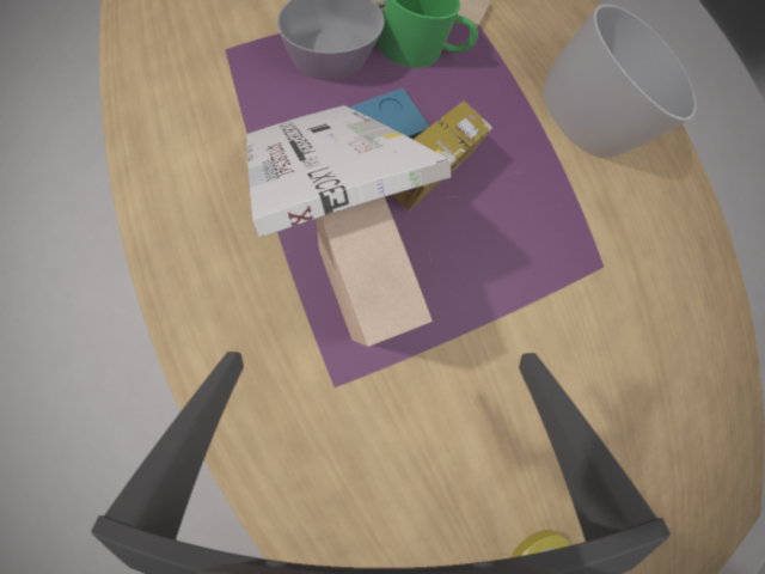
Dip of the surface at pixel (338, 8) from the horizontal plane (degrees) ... 77°
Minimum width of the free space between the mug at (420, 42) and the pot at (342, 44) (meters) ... 0.006 m
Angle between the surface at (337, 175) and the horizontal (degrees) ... 46°
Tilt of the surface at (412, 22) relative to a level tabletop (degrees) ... 90°
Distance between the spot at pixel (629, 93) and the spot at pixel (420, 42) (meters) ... 0.264 m
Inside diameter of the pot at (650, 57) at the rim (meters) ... 0.186 m
